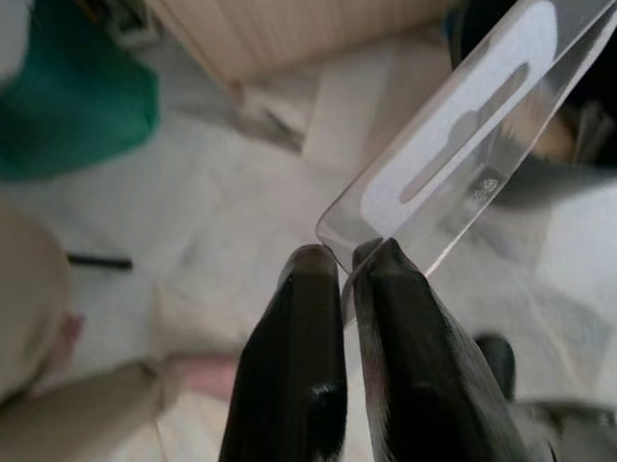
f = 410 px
Depth reading at point (455, 94)? Say it as you would aloud.

Eight centimetres

Depth reading at point (118, 103)? Say it as you would aloud.

Eighty-one centimetres

Depth reading at point (159, 315)? Say it as you would aloud.

Seventy-eight centimetres

Depth reading at point (257, 200)? Say it as you would aloud.

Seventy-eight centimetres

Depth reading at point (344, 18)? Say it as you would aloud.

Sixty-seven centimetres

Depth reading at point (209, 258)? Say it as you would aloud.

Seventy-eight centimetres

